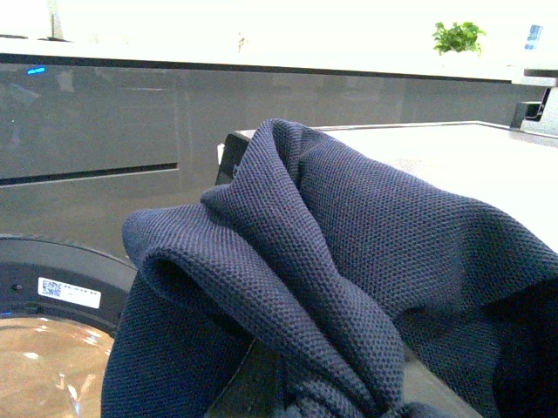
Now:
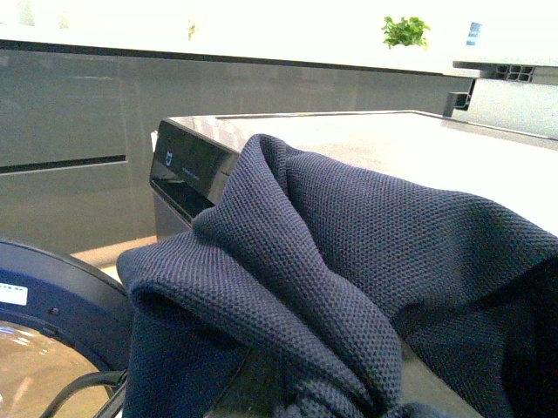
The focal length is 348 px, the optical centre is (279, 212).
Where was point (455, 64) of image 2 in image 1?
[525, 71]
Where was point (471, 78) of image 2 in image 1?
[544, 87]
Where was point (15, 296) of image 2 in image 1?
[89, 299]
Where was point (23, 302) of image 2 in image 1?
[96, 305]
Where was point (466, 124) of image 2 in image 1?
[536, 136]
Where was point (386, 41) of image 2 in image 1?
[437, 47]
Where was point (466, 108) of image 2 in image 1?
[537, 119]
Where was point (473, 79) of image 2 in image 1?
[548, 88]
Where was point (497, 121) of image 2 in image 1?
out of view
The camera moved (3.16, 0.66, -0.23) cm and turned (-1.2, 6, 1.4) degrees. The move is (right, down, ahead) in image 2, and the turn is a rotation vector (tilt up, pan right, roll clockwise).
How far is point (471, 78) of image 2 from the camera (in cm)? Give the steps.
Same point in image 1: (544, 87)
Lens distortion: small
Corrected for the turn = (544, 87) rotated by (1.2, -6, -1.4) degrees = (489, 82)
Disparity in x = 489 − 471 = 18 px
Pixels from centre = 489 − 279 = 210 px
Depth = (focal length × move right − pixels from centre × move ahead) ÷ disparity = (348 × 3.16 − 210 × (-0.23)) ÷ 18 = (1099.68 − (-48.3)) ÷ 18 = 1147.98 ÷ 18 = 63.8 cm
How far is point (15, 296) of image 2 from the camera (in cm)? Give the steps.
Same point in image 1: (89, 299)
Lens distortion: small
Corrected for the turn = (89, 299) rotated by (1.2, -6, -1.4) degrees = (42, 302)
Disparity in x = 42 − 15 = 27 px
Pixels from centre = 42 − 279 = -237 px
Depth = (focal length × move right − pixels from centre × move ahead) ÷ disparity = (348 × 3.16 − (-237) × (-0.23)) ÷ 27 = (1099.68 − 54.51) ÷ 27 = 1045.17 ÷ 27 = 38.7 cm
